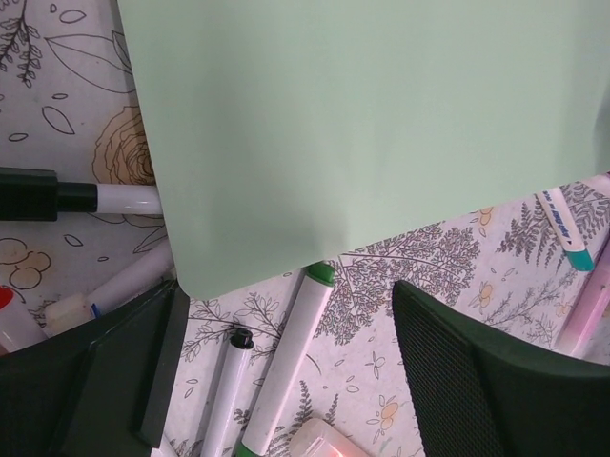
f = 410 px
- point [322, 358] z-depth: 20.2 cm.
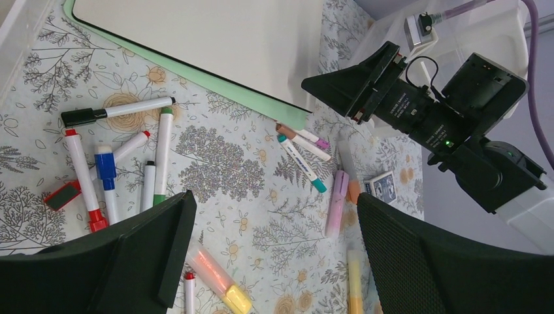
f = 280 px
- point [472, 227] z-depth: 71.5 cm.
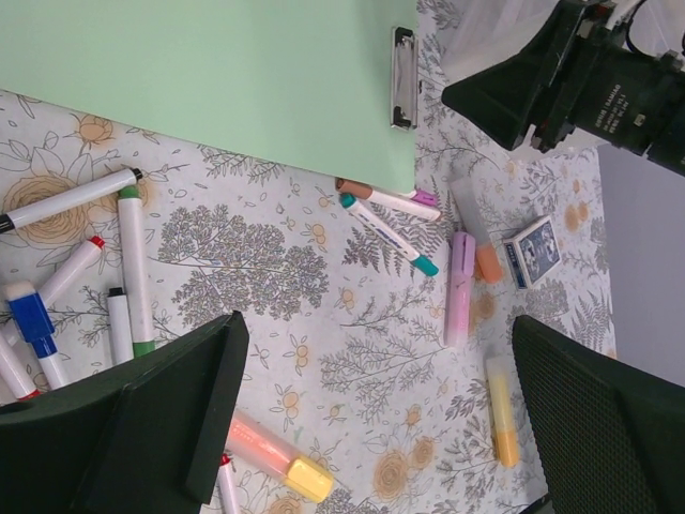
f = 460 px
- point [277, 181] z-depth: 35.7 cm.
